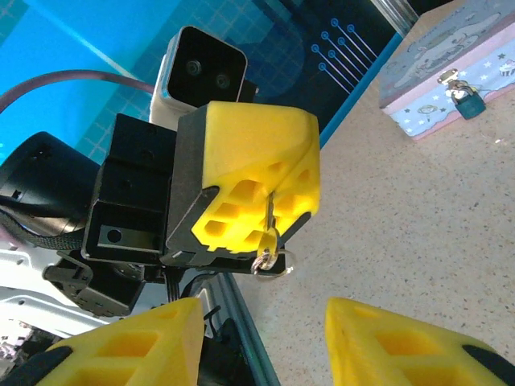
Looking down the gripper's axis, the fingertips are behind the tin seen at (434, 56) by 37 cm.
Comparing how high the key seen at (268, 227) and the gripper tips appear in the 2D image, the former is higher.
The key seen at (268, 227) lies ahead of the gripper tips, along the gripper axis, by 4 cm.
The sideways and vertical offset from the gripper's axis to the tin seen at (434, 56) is 22 cm right and 6 cm up.
